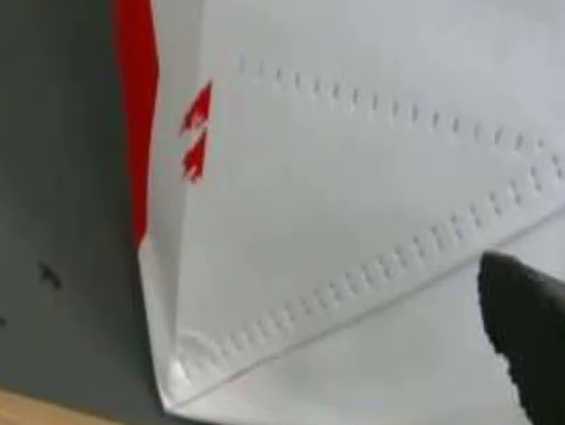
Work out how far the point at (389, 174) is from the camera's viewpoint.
roughly 18.5 centimeters
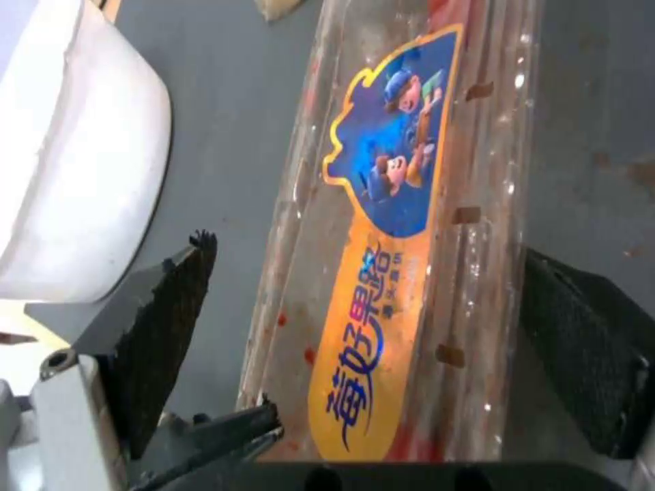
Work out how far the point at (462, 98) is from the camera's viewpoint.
roughly 12.0 centimeters
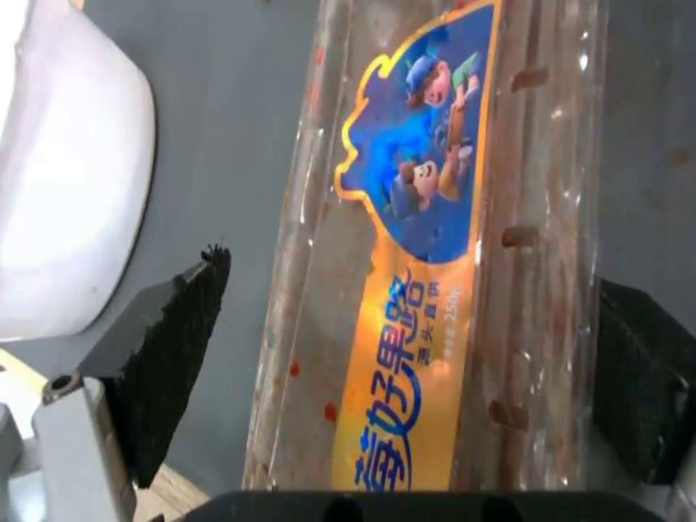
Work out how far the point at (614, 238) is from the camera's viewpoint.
roughly 10.9 centimeters
